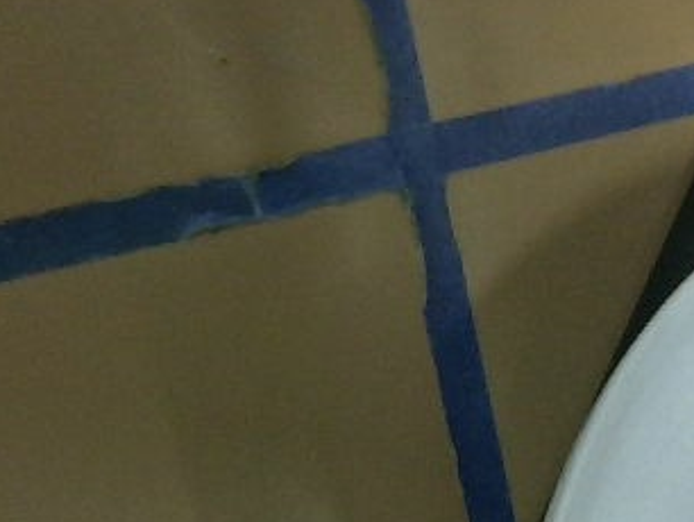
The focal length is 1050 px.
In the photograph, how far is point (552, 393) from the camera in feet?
0.687

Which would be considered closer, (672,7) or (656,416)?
(656,416)

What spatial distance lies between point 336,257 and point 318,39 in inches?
1.55

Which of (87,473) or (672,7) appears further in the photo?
(672,7)

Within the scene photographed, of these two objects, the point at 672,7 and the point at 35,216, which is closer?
the point at 35,216

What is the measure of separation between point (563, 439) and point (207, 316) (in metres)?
0.076

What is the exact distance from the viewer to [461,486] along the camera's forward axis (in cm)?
20.5

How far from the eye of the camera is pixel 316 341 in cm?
19.8

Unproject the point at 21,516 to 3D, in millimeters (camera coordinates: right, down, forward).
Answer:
(-57, 45, 185)

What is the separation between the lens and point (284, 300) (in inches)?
7.71

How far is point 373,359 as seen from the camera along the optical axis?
20.0 centimetres

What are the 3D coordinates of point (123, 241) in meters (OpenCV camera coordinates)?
(-0.039, -0.003, 0.189)

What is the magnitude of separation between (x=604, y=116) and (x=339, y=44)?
0.180ft

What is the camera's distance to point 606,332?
212mm

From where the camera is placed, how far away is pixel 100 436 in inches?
7.40

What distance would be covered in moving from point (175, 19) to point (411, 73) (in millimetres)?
43

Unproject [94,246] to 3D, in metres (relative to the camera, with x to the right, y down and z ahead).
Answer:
(-0.044, -0.002, 0.187)

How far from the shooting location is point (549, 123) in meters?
0.206

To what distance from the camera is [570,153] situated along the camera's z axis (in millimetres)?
208
